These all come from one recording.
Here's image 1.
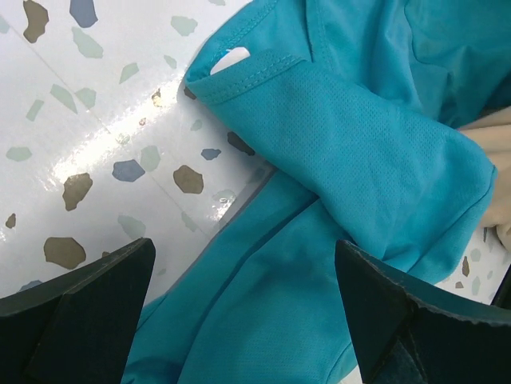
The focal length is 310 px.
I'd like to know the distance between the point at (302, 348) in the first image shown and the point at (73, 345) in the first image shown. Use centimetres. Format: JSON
{"result_cm": 12.1}
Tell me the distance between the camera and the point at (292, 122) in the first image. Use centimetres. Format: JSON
{"result_cm": 15.8}
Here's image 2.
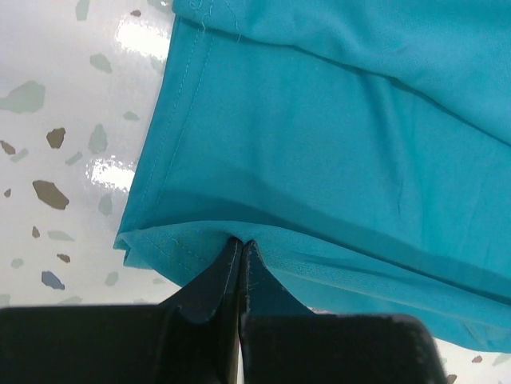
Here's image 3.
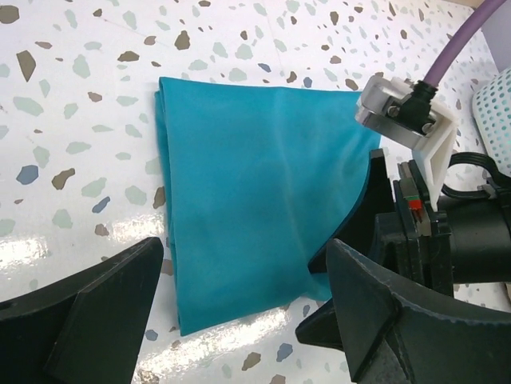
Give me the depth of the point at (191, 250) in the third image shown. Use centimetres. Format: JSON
{"result_cm": 25.1}
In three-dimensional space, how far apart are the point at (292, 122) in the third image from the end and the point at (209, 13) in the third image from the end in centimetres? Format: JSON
{"result_cm": 8.9}
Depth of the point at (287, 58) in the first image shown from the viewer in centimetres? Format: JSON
{"result_cm": 16.1}
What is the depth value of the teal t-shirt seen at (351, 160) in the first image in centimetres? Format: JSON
{"result_cm": 16.3}
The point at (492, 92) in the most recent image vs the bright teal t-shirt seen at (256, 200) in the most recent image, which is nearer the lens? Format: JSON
{"result": "bright teal t-shirt seen at (256, 200) in the most recent image"}
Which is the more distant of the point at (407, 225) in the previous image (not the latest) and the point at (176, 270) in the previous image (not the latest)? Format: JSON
{"result": "point at (407, 225) in the previous image (not the latest)"}
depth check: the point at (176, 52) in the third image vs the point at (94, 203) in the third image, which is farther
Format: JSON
{"result": "point at (176, 52) in the third image"}
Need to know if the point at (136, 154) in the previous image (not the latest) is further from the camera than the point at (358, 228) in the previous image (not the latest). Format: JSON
{"result": false}
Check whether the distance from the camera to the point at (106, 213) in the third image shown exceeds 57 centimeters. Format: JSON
{"result": false}
